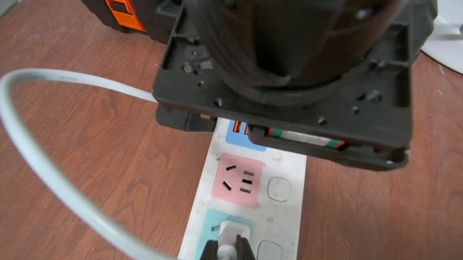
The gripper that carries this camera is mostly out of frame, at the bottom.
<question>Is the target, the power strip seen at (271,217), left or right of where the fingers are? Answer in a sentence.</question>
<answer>Relative to my fingers, the power strip seen at (271,217) is on my right.</answer>
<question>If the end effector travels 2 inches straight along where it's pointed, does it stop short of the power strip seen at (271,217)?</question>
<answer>No</answer>
